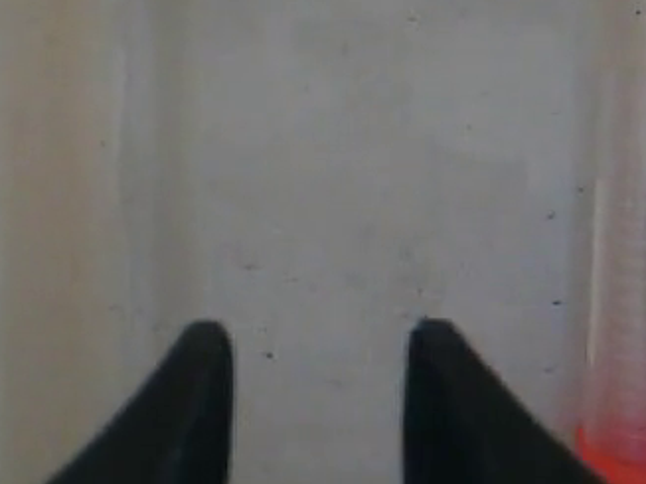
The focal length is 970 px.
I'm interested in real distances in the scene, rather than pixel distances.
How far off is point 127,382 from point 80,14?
9.5cm

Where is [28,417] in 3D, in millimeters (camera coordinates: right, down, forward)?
(-67, 40, 229)

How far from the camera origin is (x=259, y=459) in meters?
0.26

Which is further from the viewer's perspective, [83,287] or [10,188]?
[83,287]

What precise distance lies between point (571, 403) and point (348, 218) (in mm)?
73

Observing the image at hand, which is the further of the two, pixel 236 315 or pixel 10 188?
pixel 236 315

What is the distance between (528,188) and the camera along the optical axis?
0.795 feet

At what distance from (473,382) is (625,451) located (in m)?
0.15

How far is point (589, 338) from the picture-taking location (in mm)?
248

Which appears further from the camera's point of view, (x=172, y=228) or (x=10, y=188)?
(x=172, y=228)

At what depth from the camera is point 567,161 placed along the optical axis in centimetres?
24.0

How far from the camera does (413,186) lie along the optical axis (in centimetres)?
24.4

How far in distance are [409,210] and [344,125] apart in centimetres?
2.7

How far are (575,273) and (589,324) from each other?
0.043 ft

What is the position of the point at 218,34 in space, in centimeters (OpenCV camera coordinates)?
(-2.6, -5.2, 23.9)

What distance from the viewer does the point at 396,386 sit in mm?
255

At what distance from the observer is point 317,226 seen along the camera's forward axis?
0.812 ft

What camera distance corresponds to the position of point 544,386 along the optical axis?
253 mm

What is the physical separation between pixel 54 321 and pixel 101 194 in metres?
0.03

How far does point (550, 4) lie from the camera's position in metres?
0.23

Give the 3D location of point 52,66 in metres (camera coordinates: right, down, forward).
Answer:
(-0.065, -0.042, 0.230)
